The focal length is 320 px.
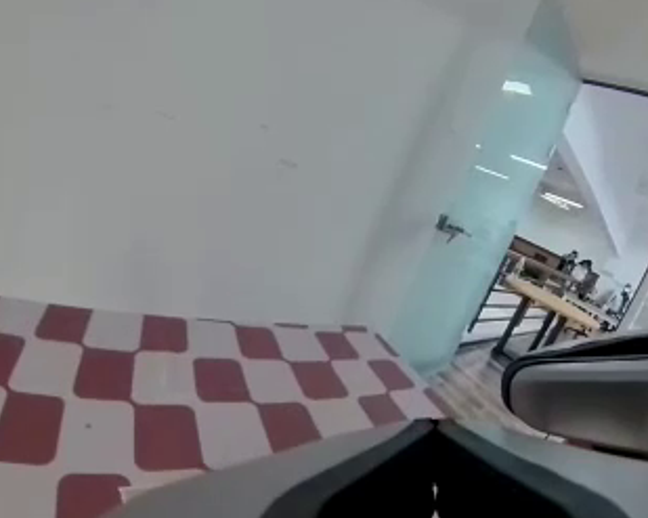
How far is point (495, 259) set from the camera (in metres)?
1.834

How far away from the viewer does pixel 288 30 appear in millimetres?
861

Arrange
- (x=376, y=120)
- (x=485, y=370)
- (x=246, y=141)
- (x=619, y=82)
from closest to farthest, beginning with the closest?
(x=246, y=141) → (x=376, y=120) → (x=619, y=82) → (x=485, y=370)

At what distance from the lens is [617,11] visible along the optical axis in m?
1.201

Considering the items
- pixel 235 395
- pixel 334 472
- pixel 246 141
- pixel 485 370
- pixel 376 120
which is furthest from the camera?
pixel 485 370

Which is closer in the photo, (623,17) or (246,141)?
(246,141)

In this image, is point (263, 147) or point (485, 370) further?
point (485, 370)

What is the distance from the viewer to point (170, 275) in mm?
1031

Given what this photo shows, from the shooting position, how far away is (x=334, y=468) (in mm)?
72

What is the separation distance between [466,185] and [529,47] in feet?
2.758

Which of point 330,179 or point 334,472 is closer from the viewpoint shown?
point 334,472

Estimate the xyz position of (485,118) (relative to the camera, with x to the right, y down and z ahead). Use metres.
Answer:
(0.750, -0.710, 1.336)

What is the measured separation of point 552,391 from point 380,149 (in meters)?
1.215

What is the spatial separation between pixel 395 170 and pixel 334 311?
66.9 centimetres

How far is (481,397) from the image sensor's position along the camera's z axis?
6.300ft

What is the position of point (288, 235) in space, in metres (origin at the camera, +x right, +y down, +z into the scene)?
(-0.129, -0.082, 1.180)

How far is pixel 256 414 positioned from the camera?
0.372 metres

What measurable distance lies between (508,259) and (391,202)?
1731mm

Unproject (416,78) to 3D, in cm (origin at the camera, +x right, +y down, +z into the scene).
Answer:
(32.1, -71.3, 111.0)

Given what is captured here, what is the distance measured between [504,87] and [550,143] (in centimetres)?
67.7

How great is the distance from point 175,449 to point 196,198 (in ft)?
2.647

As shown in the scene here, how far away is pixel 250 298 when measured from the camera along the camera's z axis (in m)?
1.209

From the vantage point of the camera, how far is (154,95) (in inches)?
31.41
